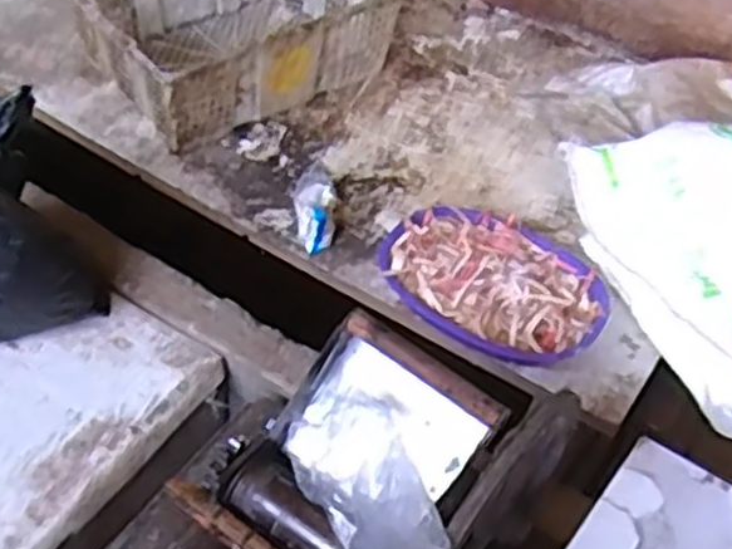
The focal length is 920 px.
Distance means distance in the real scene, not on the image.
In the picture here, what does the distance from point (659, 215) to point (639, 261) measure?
0.066m

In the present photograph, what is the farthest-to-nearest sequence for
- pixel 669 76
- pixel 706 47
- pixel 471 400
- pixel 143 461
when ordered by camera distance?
1. pixel 706 47
2. pixel 669 76
3. pixel 143 461
4. pixel 471 400

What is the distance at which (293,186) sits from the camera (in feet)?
4.535

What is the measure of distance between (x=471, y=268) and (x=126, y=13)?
0.794 meters

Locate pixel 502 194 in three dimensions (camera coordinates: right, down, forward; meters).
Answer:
(0.214, -0.125, 1.456)

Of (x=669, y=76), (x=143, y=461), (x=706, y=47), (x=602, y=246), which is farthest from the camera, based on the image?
(x=706, y=47)

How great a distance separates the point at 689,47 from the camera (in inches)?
66.92

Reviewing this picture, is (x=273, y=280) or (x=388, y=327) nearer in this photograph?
(x=388, y=327)

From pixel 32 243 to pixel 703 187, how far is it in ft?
2.812

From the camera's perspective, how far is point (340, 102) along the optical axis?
1.578 meters

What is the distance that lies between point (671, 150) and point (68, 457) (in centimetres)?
87.5

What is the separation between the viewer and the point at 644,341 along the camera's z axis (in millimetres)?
1242

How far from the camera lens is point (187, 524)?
1025 mm

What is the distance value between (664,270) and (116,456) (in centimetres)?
75.2

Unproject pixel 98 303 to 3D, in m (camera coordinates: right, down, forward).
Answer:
(-0.367, 0.040, 1.258)

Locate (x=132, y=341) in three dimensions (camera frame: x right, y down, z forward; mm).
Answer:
(-310, 89, 1215)

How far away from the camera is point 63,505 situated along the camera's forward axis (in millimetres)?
1044

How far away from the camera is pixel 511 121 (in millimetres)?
1562

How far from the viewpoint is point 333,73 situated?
155.8cm

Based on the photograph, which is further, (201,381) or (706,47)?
(706,47)

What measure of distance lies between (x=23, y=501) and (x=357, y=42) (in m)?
0.903

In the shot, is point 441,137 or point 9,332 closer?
point 9,332

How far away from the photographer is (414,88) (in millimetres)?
1619
